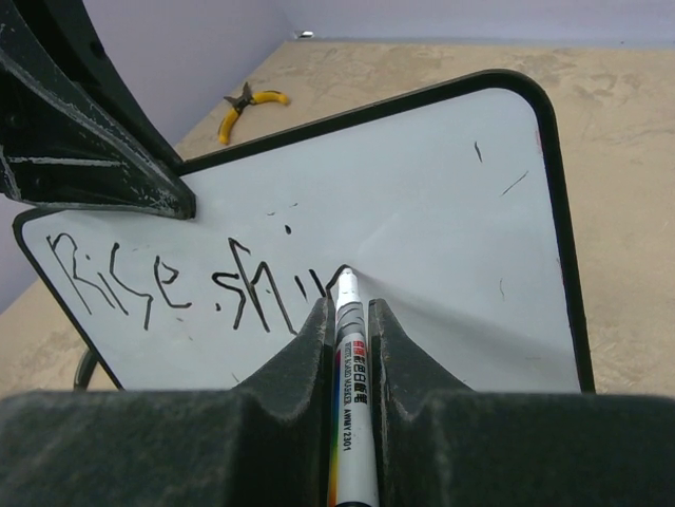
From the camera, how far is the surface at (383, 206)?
7.3 inches
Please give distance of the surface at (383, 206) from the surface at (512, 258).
2.2 inches
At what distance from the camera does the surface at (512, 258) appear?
7.0 inches
